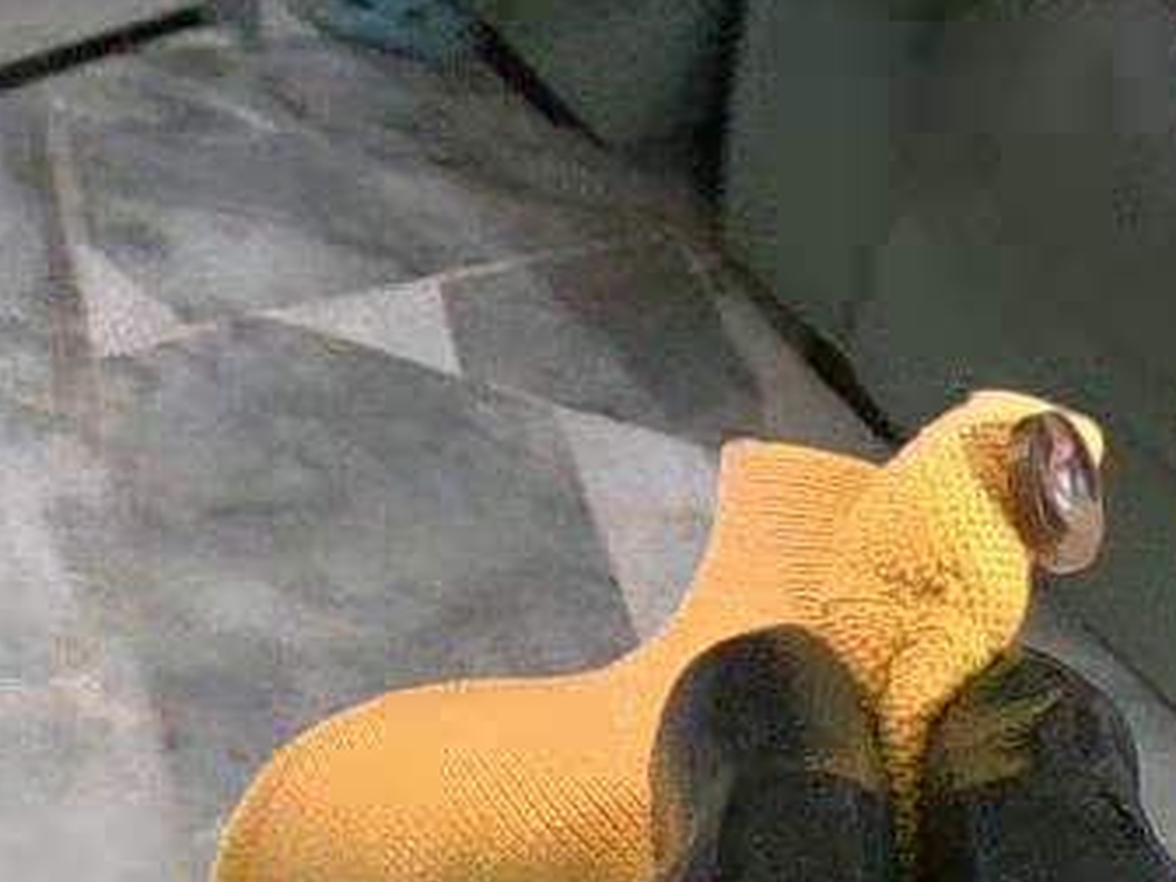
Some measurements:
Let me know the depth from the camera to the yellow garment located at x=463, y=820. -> 0.129 meters
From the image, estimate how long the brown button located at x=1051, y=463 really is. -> 0.011 meters
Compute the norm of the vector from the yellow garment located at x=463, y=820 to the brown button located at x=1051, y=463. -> 0.065 meters
